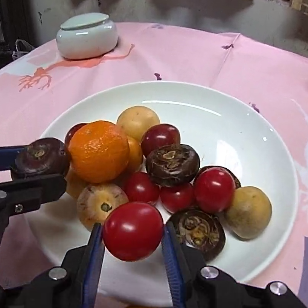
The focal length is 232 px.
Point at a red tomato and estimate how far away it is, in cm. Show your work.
Location: (133, 230)
Opposite edges: (130, 262), (135, 201)
Span in the image = √((135 − 130)² + (262 − 201)²) = 61 px
True span ≈ 3.0 cm
Depth = focal length × true span / span in the image = 232 × 3.0 / 61 = 11.4 cm
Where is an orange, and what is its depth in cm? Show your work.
Location: (99, 150)
Opposite edges: (75, 174), (122, 130)
Span in the image = √((122 − 75)² + (174 − 130)²) = 64 px
True span ≈ 4.7 cm
Depth = focal length × true span / span in the image = 232 × 4.7 / 64 = 17.0 cm
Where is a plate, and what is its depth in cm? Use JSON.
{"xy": [251, 135], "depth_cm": 23.0}
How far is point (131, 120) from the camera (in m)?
0.233
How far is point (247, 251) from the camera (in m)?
0.157
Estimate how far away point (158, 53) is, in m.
0.418
